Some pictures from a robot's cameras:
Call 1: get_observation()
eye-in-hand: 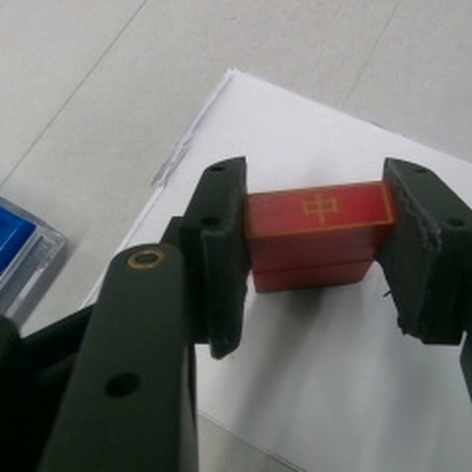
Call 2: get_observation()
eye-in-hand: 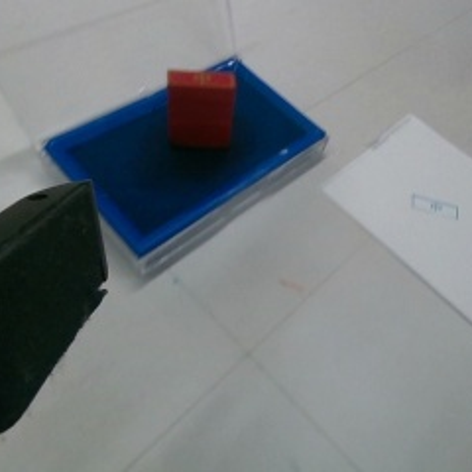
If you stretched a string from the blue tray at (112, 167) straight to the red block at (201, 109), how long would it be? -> 5.5 centimetres
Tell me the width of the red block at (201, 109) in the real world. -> 3.2 centimetres
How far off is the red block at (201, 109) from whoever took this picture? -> 21.2 centimetres
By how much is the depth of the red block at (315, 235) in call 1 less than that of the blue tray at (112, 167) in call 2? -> 11.8 centimetres
